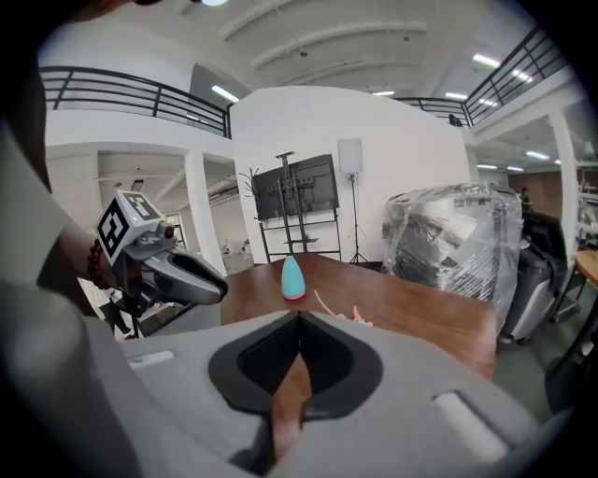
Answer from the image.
Input: how far is the bottle at (x=291, y=277) from the surface at (x=295, y=143) in real life
Output: 1.98 m
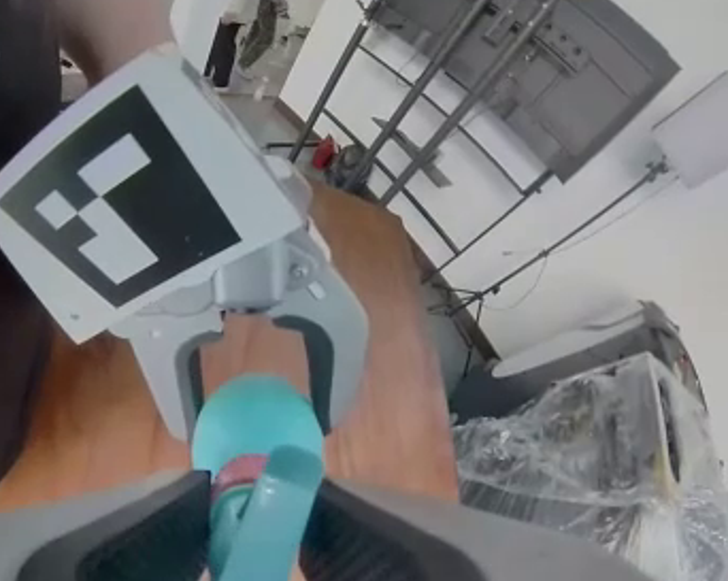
Input: how far is the bottle at (x=260, y=416) from the surface at (x=520, y=235) in real life
Output: 1.61 m
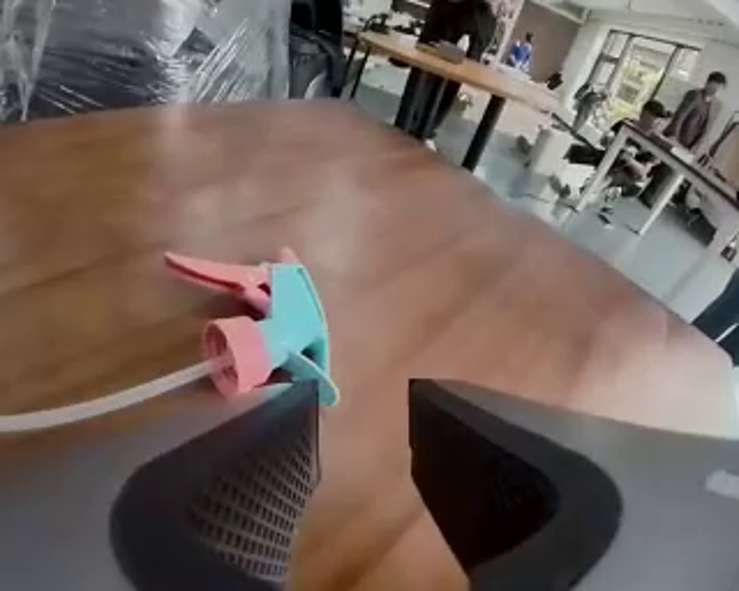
Input: how far is the surface at (x=640, y=301) from the surface at (x=569, y=225) in real life
Output: 2.34 m
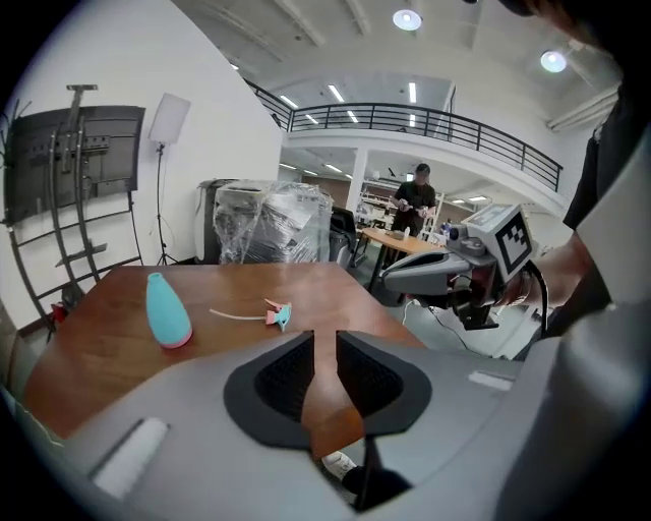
Input: how far is the surface at (x=312, y=290) from the person at (x=413, y=200) in real life
Output: 2.08 m
